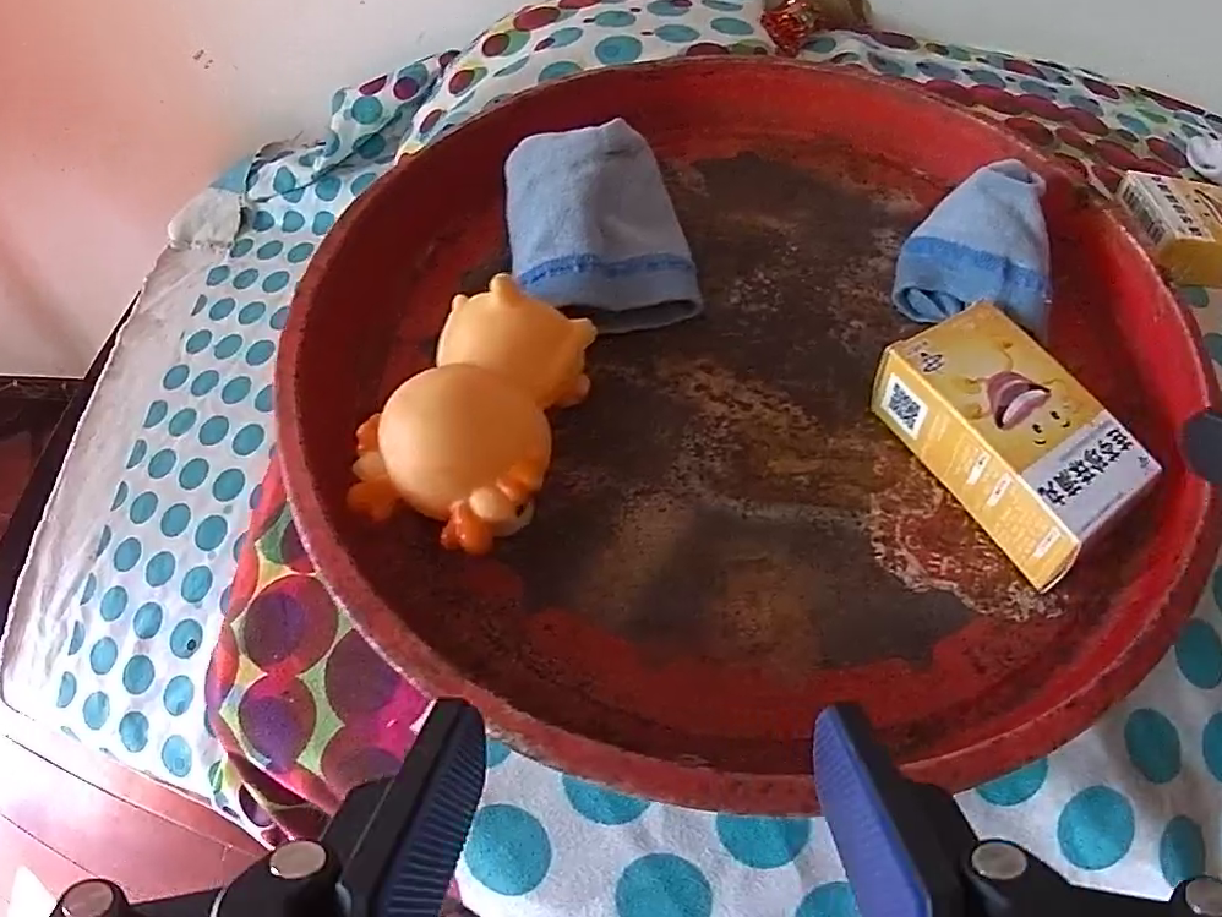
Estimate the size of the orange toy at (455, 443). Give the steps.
Actual size ≈ 4.4 cm
Edge pixels: (428, 515), (484, 368)
Size in pixels = √((484 − 428)² + (515 − 368)²) = 157 px
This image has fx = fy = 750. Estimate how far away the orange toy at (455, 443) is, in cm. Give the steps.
Depth = focal length × actual size ÷ size in pixels = 750 × 4.4 ÷ 157 = 21.0 cm
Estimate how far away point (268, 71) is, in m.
0.492
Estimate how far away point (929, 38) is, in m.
0.406
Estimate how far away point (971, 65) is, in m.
0.382
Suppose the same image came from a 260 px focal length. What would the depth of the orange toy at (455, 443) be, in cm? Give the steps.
Depth = focal length × actual size ÷ size in pixels = 260 × 4.4 ÷ 157 = 7.3 cm
